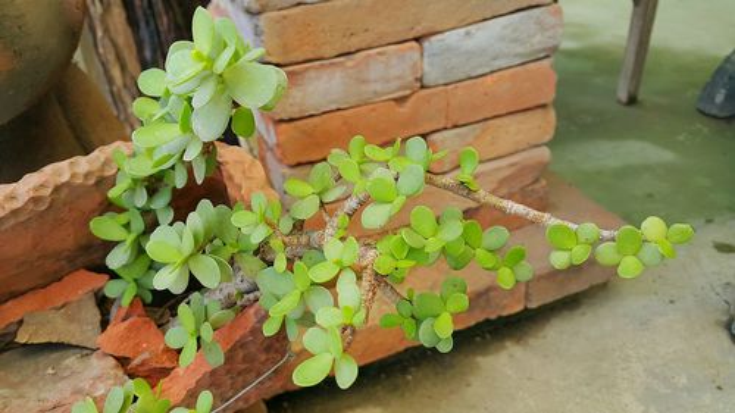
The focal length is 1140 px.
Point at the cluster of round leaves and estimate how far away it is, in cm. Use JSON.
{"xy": [181, 149], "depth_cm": 83.4}
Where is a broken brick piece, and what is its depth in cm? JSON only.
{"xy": [138, 349], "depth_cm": 93.4}
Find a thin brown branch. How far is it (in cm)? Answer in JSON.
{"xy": [504, 205], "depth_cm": 88.4}
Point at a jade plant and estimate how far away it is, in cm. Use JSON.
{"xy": [331, 252], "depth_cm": 80.7}
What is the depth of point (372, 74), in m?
1.274
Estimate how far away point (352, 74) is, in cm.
126.1
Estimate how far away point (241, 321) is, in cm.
90.5
